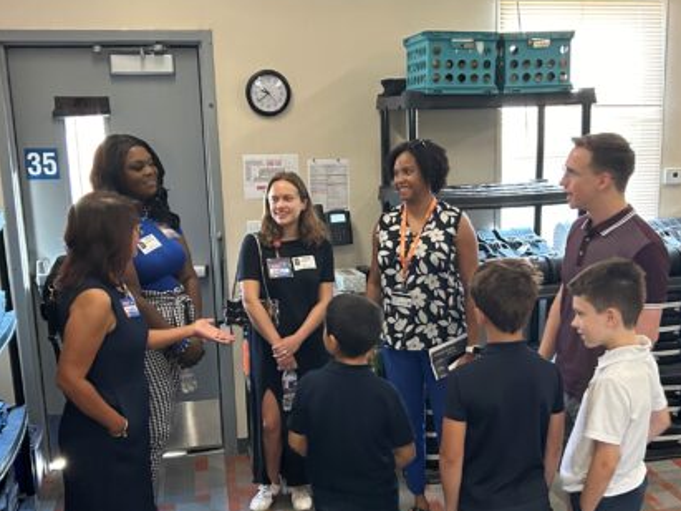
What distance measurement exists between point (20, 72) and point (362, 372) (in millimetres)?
2670

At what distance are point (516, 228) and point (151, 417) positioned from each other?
7.58 ft

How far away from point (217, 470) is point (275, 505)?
537mm

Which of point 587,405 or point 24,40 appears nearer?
point 587,405

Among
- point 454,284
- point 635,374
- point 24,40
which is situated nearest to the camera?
point 635,374

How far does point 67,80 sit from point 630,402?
3.11 metres

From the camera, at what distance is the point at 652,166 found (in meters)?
4.59

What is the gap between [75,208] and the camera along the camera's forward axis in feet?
7.90

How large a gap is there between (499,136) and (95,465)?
9.16 ft

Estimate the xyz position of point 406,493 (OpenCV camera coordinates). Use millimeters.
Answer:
(305, 1093, 3696)

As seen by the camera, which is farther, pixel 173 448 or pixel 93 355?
pixel 173 448

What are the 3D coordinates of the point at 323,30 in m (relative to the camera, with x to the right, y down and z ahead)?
(-0.08, -1.11, 4.16)

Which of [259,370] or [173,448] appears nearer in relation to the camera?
[259,370]

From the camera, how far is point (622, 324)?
81.5 inches

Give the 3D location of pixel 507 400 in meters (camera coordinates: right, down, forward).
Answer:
(0.42, 0.37, 2.04)

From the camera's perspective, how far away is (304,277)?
133 inches

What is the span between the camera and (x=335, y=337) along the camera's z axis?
213 cm

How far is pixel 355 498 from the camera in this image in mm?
2173

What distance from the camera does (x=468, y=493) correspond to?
2104 mm

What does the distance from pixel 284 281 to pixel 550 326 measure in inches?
44.0

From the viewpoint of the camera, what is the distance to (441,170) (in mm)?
3211

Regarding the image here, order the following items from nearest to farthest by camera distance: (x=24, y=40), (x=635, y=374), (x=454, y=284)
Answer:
(x=635, y=374) < (x=454, y=284) < (x=24, y=40)

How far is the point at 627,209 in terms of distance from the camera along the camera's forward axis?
8.38 ft
